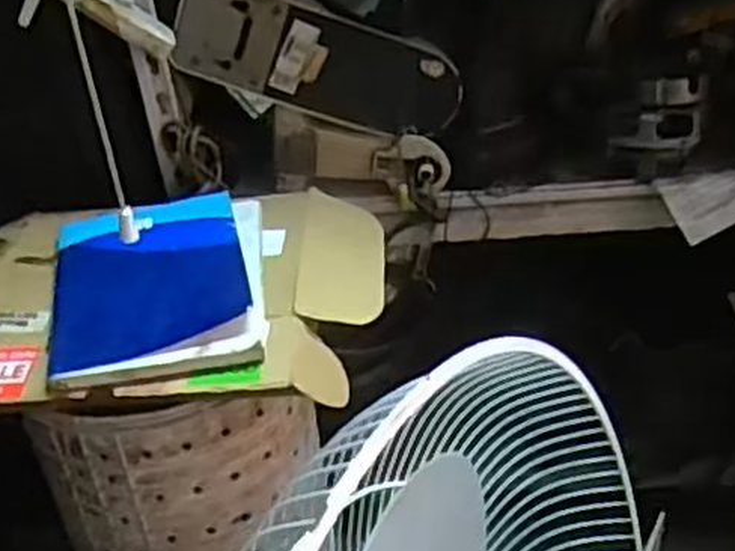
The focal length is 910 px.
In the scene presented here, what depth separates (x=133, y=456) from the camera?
719 mm

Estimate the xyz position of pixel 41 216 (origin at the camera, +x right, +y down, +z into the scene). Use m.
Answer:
(-0.297, -0.054, 0.830)

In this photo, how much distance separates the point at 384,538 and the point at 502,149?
677mm

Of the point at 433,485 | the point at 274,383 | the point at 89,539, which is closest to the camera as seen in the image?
the point at 433,485

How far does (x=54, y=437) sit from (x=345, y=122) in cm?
38.1

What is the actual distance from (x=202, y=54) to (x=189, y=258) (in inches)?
8.14

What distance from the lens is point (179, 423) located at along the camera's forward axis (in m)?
0.72

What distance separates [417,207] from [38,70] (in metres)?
0.38

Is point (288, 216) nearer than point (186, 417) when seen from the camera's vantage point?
No

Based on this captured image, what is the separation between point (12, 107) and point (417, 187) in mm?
386

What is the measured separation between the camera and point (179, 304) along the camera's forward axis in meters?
0.67

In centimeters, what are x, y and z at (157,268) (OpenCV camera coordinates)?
(-16.5, -0.5, 71.4)

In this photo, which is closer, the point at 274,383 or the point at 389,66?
the point at 274,383

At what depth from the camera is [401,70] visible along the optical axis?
2.740 ft

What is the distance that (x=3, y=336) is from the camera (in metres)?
0.68

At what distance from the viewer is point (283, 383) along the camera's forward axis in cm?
61.4

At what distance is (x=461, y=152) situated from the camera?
2.833ft

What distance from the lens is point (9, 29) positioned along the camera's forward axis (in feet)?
2.74

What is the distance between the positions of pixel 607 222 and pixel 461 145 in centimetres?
16.0

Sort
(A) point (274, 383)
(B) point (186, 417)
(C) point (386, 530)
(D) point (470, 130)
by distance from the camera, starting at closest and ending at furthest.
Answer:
(C) point (386, 530), (A) point (274, 383), (B) point (186, 417), (D) point (470, 130)

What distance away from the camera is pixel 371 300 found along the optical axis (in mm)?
712

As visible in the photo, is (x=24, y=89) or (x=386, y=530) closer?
(x=386, y=530)

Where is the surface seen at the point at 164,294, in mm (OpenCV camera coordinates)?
(-152, 14, 684)
